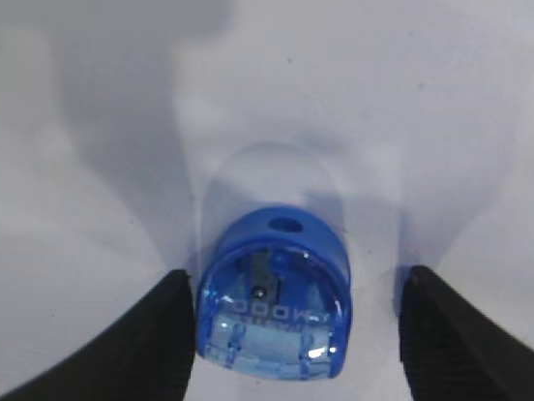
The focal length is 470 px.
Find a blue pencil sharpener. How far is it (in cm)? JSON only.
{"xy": [275, 296], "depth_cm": 10.5}
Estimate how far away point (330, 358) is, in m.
0.11
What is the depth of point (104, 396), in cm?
6.9
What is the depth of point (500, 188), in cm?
11.2
